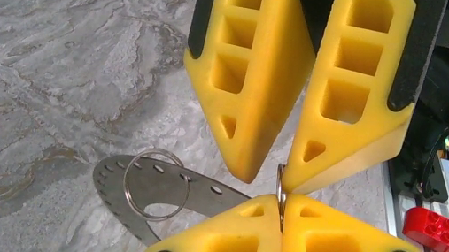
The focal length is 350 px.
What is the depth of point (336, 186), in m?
0.40
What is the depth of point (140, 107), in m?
0.42
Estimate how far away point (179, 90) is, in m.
0.45
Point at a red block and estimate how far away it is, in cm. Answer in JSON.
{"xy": [427, 227], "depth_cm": 36.6}
